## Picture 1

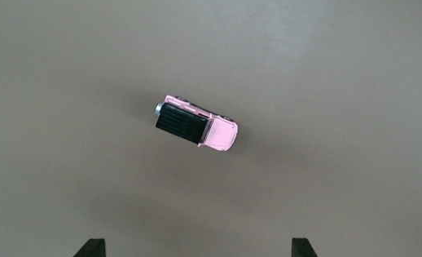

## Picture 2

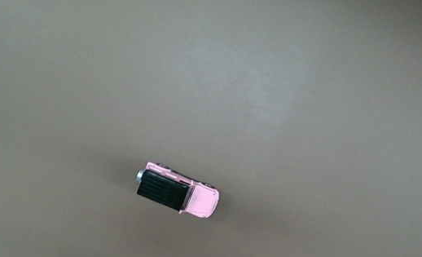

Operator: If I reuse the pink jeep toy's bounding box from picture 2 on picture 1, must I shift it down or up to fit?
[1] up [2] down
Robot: 1
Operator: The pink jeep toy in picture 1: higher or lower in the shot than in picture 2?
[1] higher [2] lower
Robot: 1
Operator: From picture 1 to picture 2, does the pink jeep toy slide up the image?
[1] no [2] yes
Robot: 1
